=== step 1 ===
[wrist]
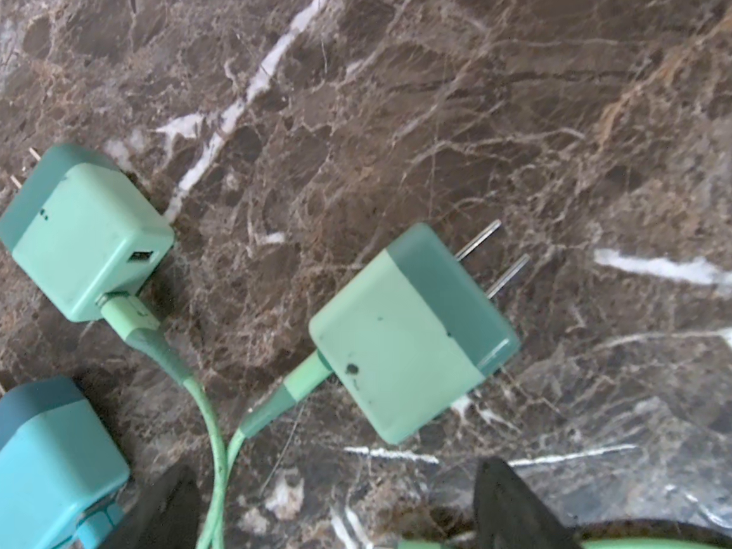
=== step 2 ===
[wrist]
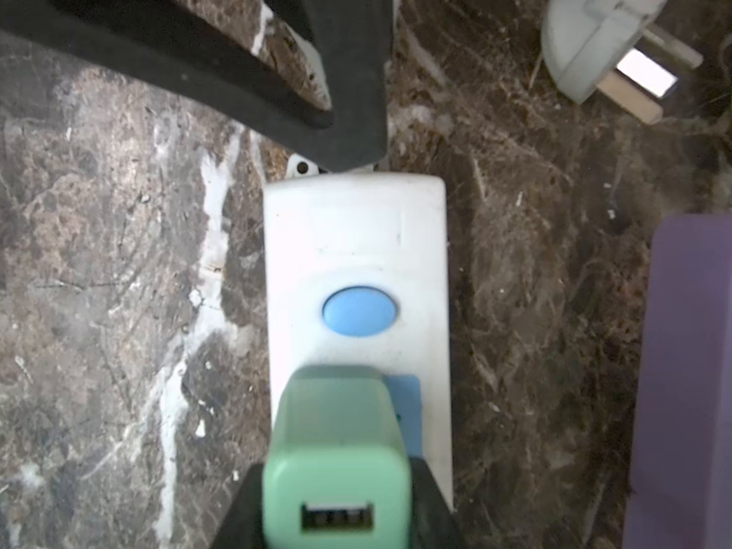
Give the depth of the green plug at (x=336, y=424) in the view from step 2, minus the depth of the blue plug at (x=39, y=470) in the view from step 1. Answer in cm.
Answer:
-5.7 cm.
